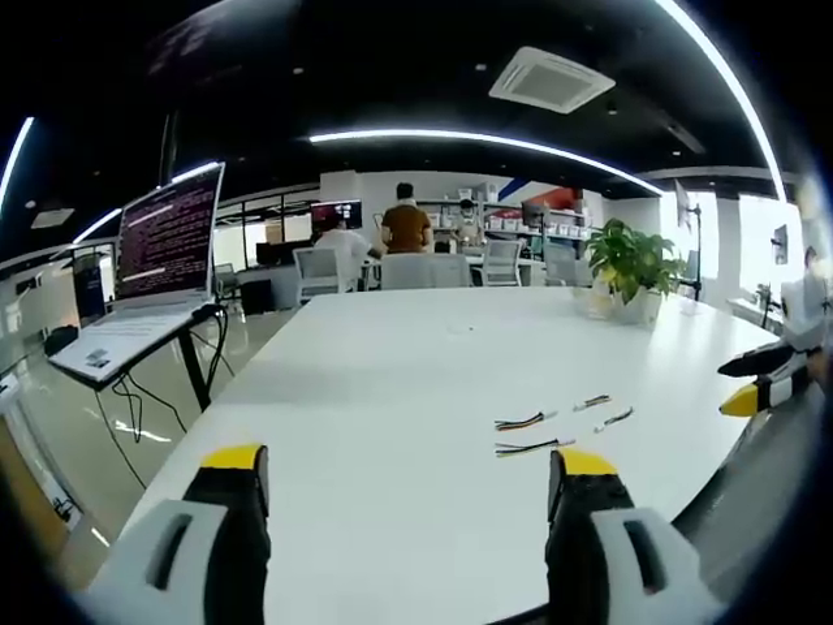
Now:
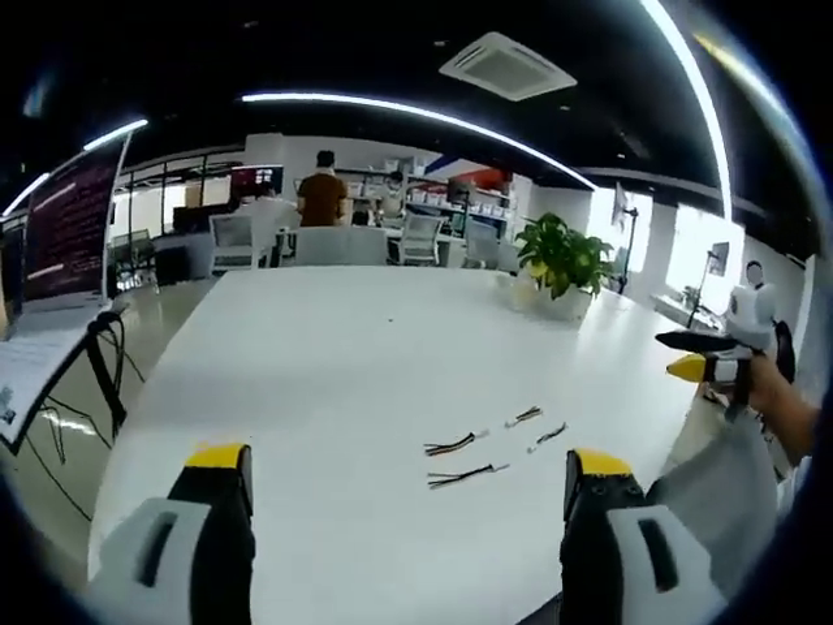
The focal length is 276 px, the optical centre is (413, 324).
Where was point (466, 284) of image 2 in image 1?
[543, 297]
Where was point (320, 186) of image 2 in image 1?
[403, 217]
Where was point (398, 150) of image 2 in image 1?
[469, 178]
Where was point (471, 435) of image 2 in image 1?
[540, 414]
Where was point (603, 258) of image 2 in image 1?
[667, 256]
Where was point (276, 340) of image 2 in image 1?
[365, 344]
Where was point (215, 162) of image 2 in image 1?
[292, 200]
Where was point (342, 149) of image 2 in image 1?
[416, 181]
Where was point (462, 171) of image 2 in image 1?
[534, 193]
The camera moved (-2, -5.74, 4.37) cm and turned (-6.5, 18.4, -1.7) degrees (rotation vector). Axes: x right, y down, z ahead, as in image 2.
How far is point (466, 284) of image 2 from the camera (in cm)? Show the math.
Same point in image 1: (543, 297)
Lens distortion: too large to triangulate
Estimated depth ~ 108.7 cm
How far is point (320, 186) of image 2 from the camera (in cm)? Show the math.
Same point in image 1: (403, 217)
Lens distortion: too large to triangulate
Estimated depth ~ 208.9 cm
